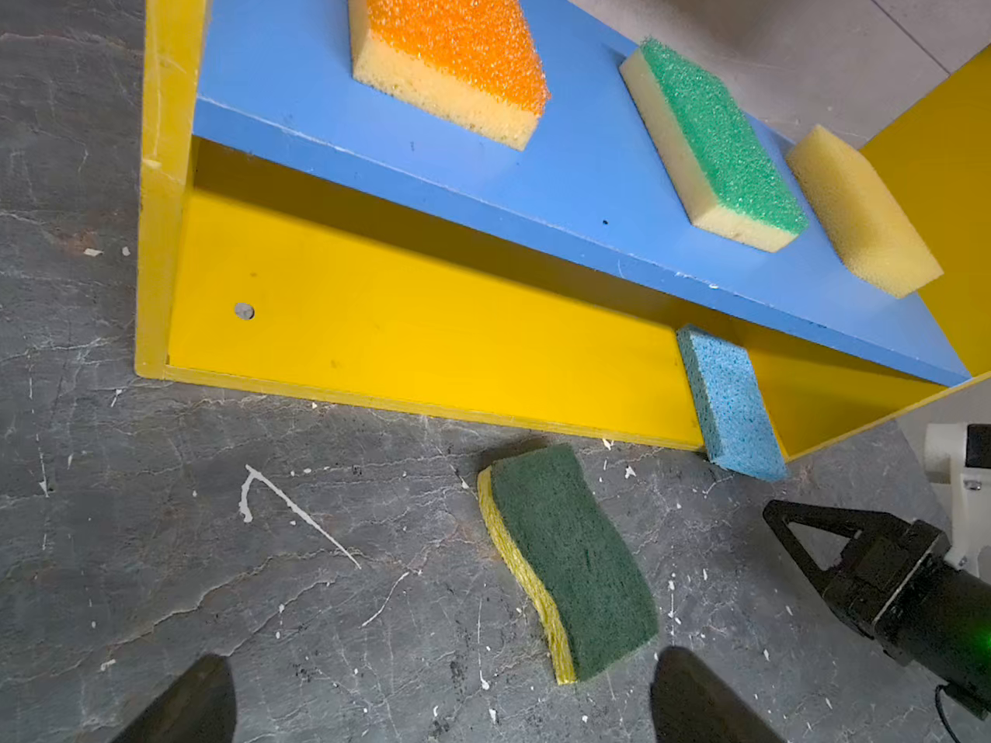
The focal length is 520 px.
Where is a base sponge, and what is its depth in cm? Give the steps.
Location: (732, 404)
Edges: (702, 329), (752, 477)
Apparent size = √((752 − 702)² + (477 − 329)²) = 156 px
Real size ≈ 12.3 cm
Distance from the camera = focal length × real size ÷ apparent size = 520 × 12.3 ÷ 156 = 41.0 cm
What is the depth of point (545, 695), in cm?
26.4
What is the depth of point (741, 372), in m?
0.452
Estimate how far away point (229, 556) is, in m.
0.225
